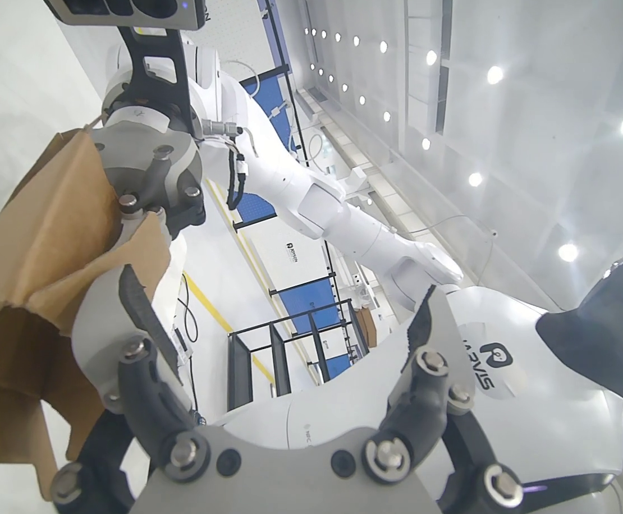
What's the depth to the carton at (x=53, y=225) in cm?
8.3 cm.
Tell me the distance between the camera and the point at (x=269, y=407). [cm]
About 46.6 cm.
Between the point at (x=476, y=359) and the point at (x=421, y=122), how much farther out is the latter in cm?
Around 456.8 cm, I think.
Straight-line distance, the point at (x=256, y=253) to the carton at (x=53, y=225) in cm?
384.4 cm
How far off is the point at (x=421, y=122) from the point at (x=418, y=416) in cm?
~571.3 cm
